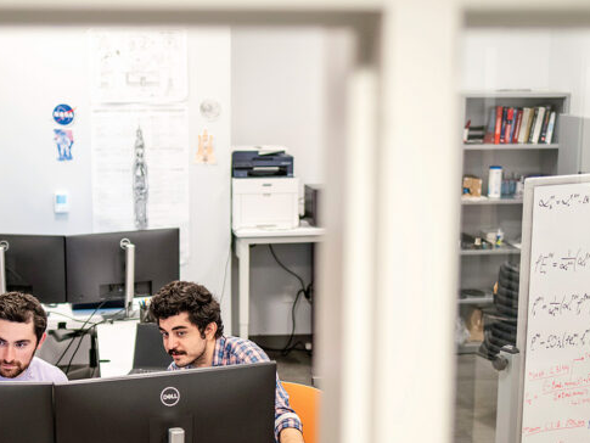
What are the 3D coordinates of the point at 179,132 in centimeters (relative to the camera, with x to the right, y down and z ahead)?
(-78, -60, 679)

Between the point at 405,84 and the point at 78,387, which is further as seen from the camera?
the point at 78,387

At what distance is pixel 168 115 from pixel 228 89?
437 millimetres

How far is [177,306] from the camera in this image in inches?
139

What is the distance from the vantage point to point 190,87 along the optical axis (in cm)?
676

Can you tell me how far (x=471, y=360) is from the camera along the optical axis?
410 centimetres

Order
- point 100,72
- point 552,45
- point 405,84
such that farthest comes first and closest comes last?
point 100,72
point 552,45
point 405,84

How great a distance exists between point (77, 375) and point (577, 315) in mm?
2883

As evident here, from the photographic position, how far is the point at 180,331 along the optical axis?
3.57 m

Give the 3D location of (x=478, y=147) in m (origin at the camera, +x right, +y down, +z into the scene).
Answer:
(0.41, -0.16, 2.29)

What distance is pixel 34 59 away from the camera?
21.6 feet

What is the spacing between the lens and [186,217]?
22.5 ft

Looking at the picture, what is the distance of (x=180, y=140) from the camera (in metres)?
6.80

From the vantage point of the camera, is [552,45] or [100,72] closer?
[552,45]

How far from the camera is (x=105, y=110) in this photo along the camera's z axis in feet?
22.0

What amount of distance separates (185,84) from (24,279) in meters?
2.37

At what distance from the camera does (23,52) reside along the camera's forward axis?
657 cm

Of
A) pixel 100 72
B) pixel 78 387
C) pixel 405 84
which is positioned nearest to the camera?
pixel 405 84

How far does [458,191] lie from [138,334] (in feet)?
12.4

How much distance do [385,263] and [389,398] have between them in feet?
0.37

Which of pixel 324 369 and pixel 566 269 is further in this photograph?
pixel 566 269

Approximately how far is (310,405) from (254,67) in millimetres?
4215

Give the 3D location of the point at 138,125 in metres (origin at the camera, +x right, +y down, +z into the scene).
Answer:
(-1.06, -0.64, 6.72)
